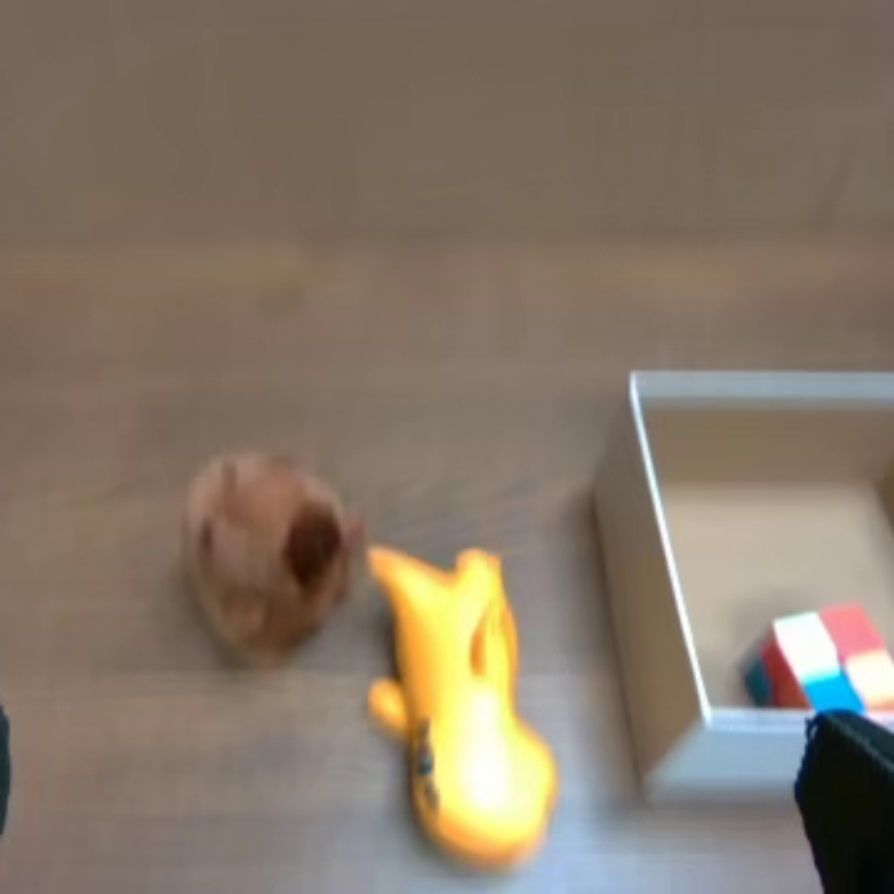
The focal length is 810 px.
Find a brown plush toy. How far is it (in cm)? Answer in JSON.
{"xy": [271, 535], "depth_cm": 37.2}
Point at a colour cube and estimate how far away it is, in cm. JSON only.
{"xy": [823, 669], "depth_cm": 38.8}
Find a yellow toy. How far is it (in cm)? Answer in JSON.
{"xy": [483, 758], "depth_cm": 35.2}
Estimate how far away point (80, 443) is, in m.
0.534
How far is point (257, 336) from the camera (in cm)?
59.5
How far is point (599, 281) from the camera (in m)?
0.635
